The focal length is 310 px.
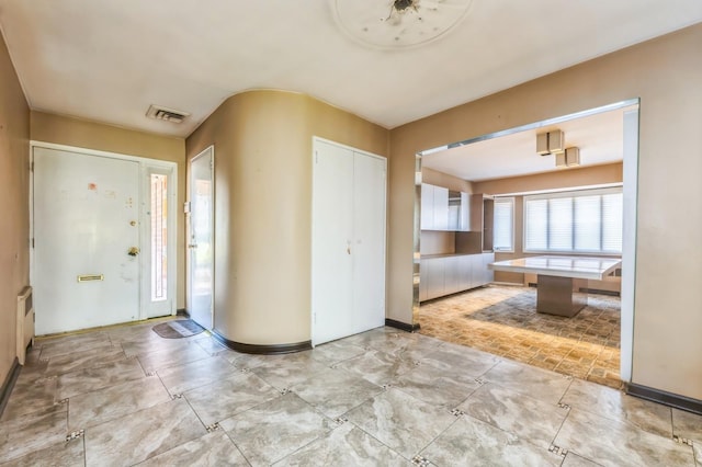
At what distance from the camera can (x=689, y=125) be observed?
2.13 meters

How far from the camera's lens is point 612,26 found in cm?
212

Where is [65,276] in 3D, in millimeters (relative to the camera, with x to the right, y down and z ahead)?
(-3467, 526, 3703)

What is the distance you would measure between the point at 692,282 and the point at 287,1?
10.9ft

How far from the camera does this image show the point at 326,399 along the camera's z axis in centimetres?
225

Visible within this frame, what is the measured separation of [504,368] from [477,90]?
8.75 feet

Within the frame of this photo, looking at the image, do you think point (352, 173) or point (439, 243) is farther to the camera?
point (439, 243)

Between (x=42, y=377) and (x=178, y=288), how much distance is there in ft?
6.71

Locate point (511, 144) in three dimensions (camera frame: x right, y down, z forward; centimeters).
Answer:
(251, -140, 477)

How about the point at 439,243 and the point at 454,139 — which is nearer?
the point at 454,139

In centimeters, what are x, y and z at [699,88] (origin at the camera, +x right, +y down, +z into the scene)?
(240, -100, 210)

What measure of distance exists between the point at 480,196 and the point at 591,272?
3.75 meters

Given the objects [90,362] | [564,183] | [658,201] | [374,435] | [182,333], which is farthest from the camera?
[564,183]

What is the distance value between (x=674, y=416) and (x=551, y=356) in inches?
41.5

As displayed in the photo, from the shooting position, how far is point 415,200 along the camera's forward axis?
12.7ft

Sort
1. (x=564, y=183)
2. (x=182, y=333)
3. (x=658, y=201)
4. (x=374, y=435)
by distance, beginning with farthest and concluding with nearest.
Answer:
(x=564, y=183) > (x=182, y=333) > (x=658, y=201) > (x=374, y=435)

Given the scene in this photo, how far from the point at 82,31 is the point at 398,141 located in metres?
3.19

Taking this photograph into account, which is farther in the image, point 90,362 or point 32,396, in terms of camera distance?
point 90,362

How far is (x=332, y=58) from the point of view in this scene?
252 cm

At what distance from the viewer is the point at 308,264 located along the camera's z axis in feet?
10.8

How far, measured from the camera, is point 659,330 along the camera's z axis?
2.24 metres

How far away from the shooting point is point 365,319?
12.7ft

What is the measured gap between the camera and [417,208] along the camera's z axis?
3896 mm
